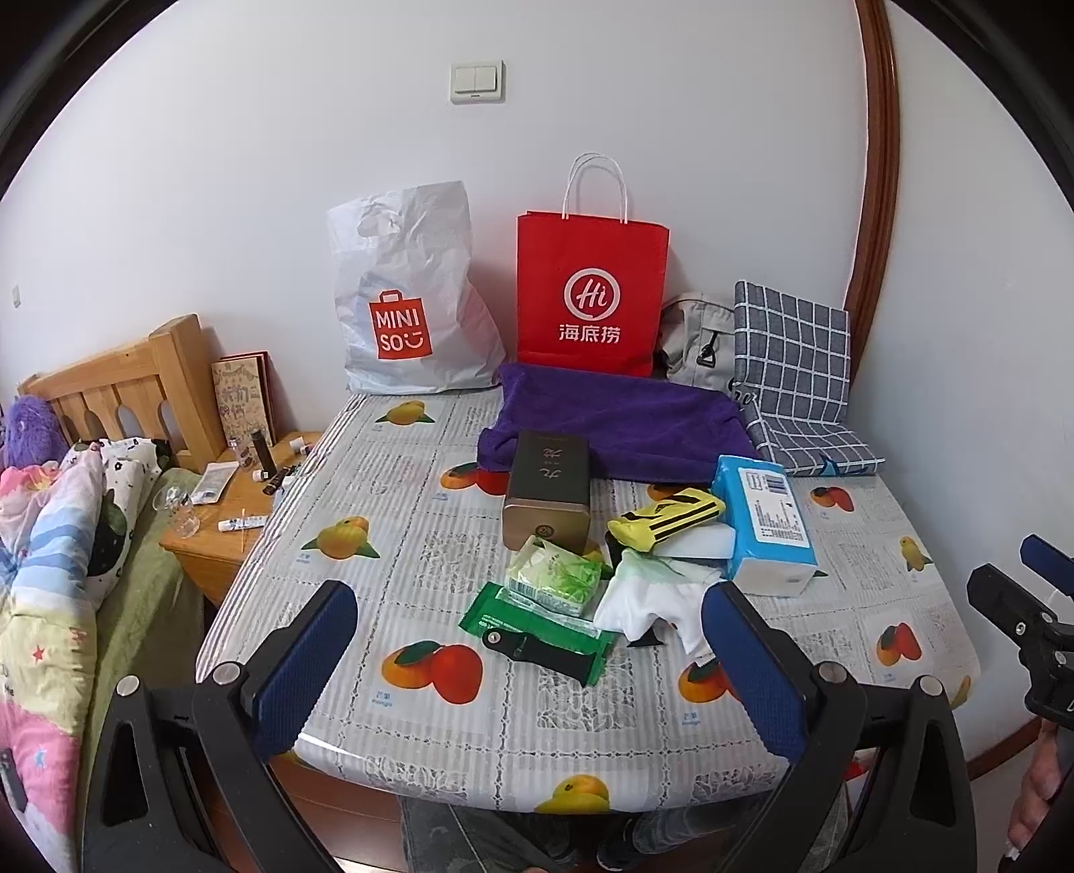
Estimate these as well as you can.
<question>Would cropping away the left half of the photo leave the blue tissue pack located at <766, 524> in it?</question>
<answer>Yes</answer>
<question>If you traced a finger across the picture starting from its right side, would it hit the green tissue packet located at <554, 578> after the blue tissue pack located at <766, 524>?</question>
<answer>Yes</answer>
